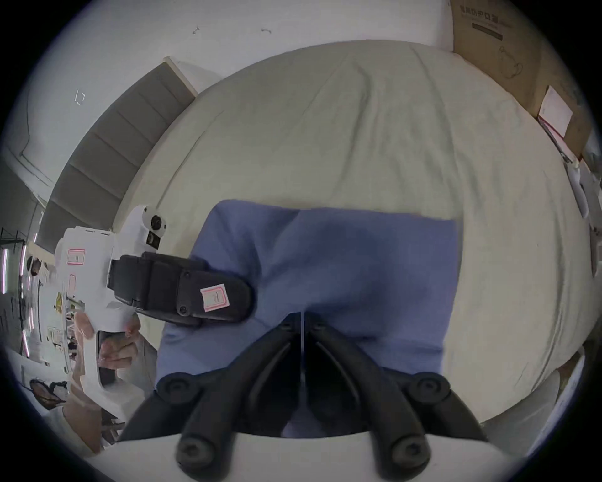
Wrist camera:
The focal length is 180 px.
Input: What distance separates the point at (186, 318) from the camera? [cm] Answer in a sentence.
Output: From the lens, the point at (186, 318) is about 11.7 cm away.
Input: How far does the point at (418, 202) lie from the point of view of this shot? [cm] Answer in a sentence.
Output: The camera is separated from the point at (418, 202) by 13.5 cm.
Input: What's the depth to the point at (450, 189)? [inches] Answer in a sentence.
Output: Looking through the camera, the point at (450, 189) is about 5.1 in away.
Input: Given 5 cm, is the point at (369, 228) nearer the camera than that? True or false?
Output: False.
